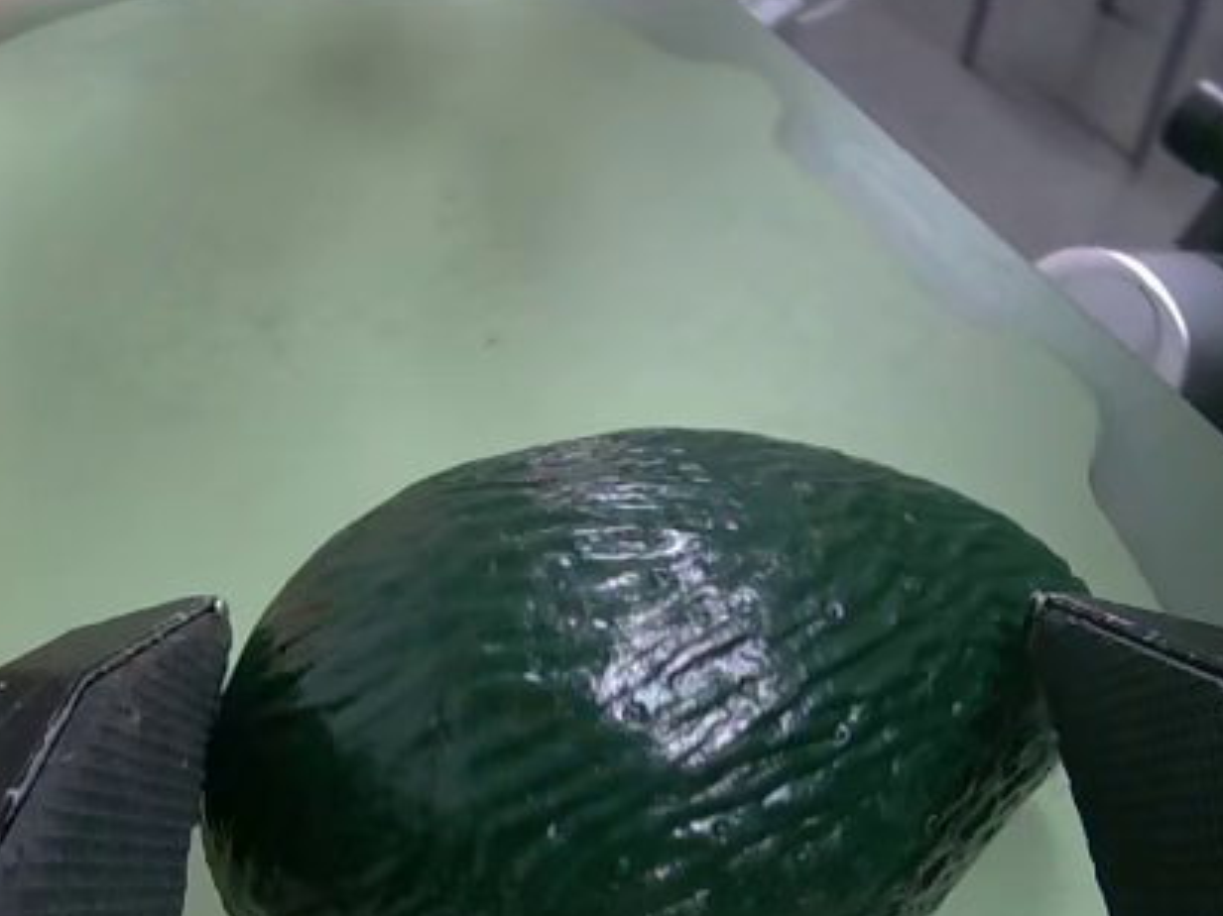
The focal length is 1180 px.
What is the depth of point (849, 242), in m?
0.207
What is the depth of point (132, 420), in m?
0.178
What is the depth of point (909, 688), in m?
0.092
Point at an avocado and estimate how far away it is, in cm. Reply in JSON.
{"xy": [626, 736], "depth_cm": 8.3}
